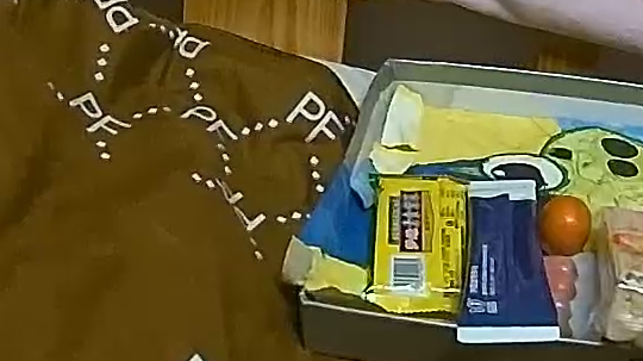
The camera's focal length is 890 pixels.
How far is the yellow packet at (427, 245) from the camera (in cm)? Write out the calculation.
Real span ≈ 4.8 cm
Opposite edges: (374, 242), (464, 248)
Apparent span = √((464 − 374)² + (248 − 242)²) = 90 px
Depth = focal length × real span / apparent span = 890 × 4.8 / 90 = 47.5 cm
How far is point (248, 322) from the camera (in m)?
0.384
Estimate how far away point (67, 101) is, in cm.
44.2
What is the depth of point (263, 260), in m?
0.433
